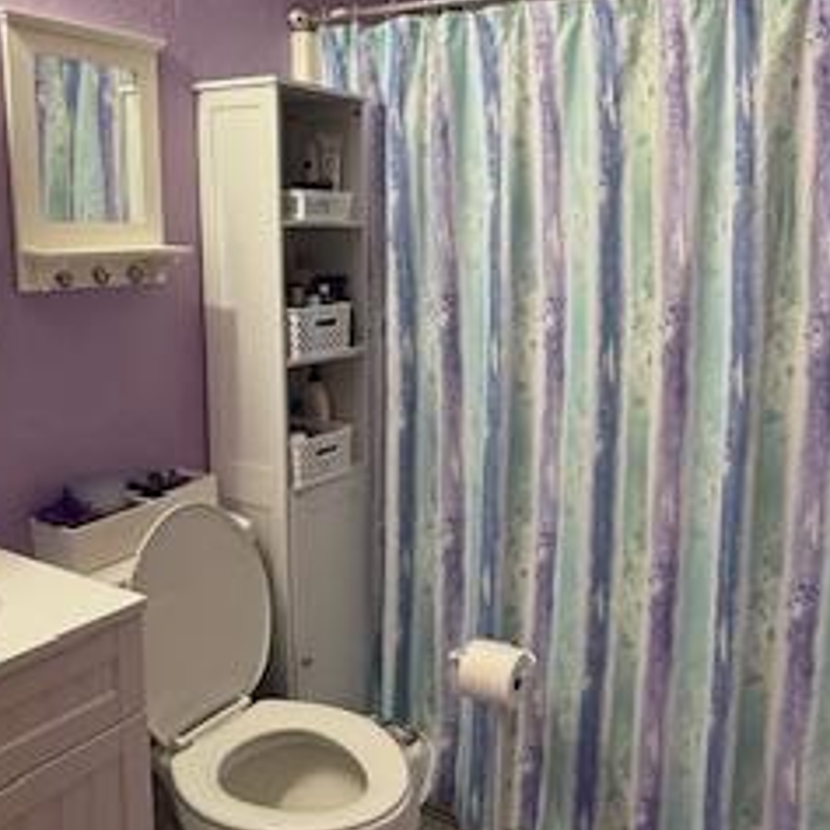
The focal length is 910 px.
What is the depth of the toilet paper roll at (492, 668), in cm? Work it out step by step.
Edge pixels: (449, 661), (536, 661)
Real size ≈ 17.9 cm
Size in the image = 536 - 449 = 87 px
Distance from the camera = focal length * real size / size in the image = 910 * 17.9 / 87 = 187.2 cm
